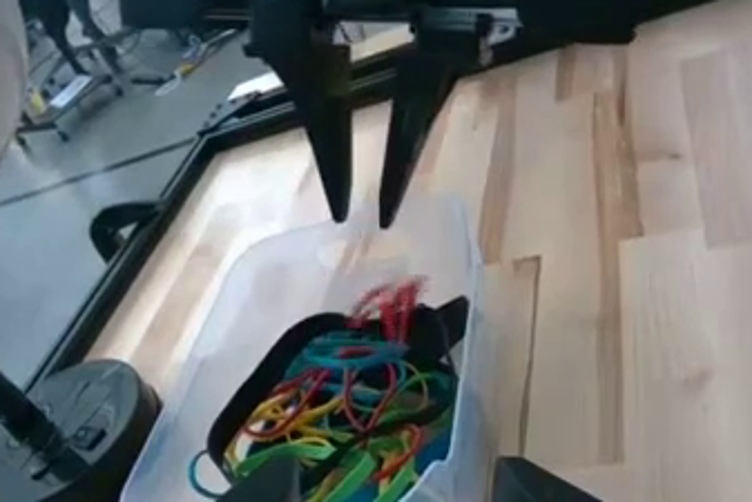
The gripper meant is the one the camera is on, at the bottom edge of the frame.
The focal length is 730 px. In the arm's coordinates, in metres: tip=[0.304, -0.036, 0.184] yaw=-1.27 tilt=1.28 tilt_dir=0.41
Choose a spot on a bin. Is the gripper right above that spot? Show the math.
Bin: at (442, 266)
Where the gripper would land: below the picture
Gap right in the picture ~ 0.004 m
Gap up in the picture ~ 0.326 m
Picture right, in the arm's axes = (cos(yaw), sin(yaw)) = (cos(-1.27), sin(-1.27)) = (0.296, -0.955)
Picture up, in the arm's axes = (-sin(yaw), cos(yaw)) = (0.955, 0.296)
Move = gap right * picture right + gap up * picture up = 0.004 * (0.296, -0.955) + 0.326 * (0.955, 0.296) = (0.313, 0.093) m
Target = tip + move = (0.304, -0.036) + (0.313, 0.093) = (0.617, 0.057) m
Distance to move = sqrt(0.313**2 + 0.093**2) = 0.327 m
Lined up (within 0.02 m)? 0.327 >= 0.02, so no
